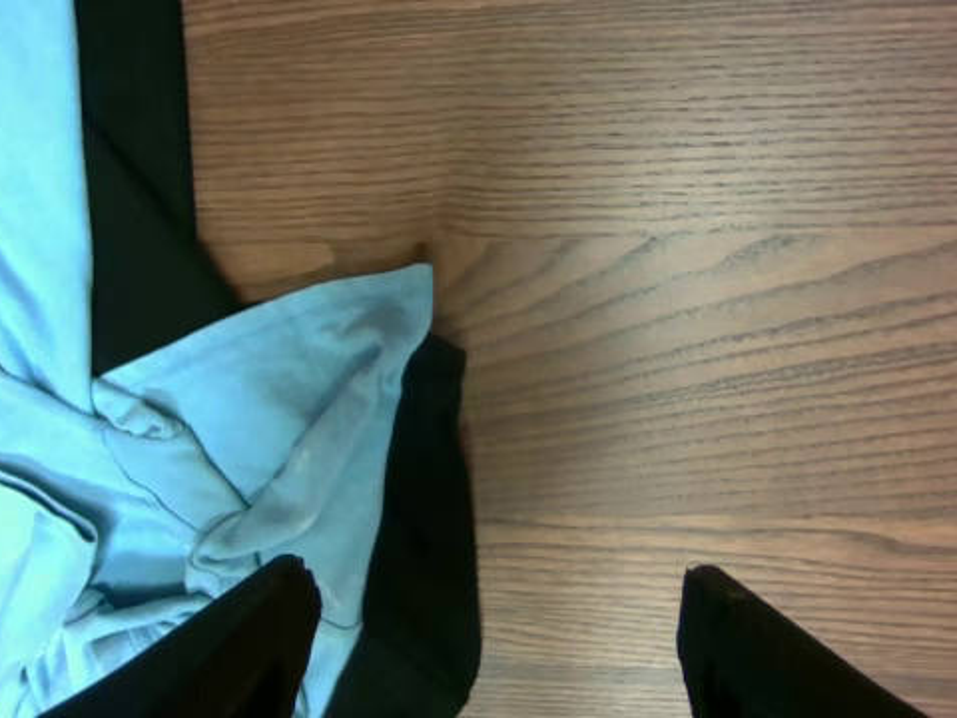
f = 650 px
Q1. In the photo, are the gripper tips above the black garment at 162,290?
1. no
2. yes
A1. 1

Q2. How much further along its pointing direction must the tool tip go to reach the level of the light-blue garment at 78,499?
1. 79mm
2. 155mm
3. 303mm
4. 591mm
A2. 2

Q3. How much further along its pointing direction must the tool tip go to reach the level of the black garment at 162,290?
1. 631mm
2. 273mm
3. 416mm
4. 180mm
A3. 4

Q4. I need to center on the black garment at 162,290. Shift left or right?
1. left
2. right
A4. 1

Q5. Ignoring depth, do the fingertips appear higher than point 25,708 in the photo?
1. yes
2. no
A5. 1

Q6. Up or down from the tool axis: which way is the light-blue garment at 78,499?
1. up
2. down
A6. 2

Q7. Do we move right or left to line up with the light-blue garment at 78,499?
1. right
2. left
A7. 2

